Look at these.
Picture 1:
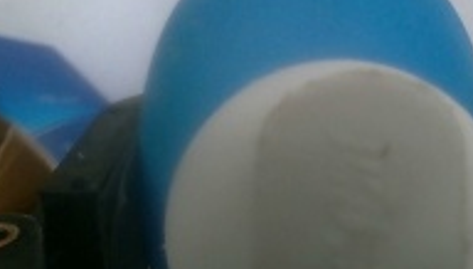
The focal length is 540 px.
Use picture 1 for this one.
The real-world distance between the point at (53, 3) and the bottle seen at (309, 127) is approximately 45.4 centimeters.
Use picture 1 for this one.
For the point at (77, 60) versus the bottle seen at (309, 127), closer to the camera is the bottle seen at (309, 127).
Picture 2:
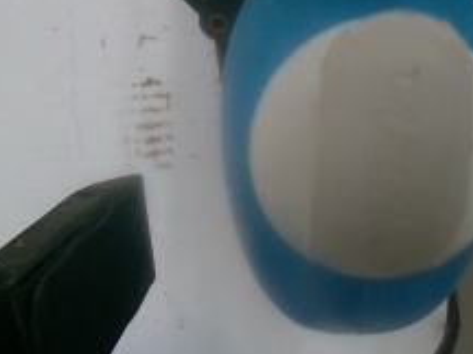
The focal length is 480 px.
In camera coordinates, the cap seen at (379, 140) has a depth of 6.0 centimeters.
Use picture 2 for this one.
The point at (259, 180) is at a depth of 6.8 centimeters.
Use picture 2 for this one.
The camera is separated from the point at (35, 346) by 6.8 centimeters.
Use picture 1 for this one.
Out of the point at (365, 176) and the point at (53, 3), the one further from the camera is the point at (53, 3).
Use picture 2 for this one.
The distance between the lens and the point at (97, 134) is 40.5 centimeters.
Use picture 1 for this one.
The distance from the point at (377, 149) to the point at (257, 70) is 2.0 centimeters.
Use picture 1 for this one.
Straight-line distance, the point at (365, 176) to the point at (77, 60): 43.9 centimeters.
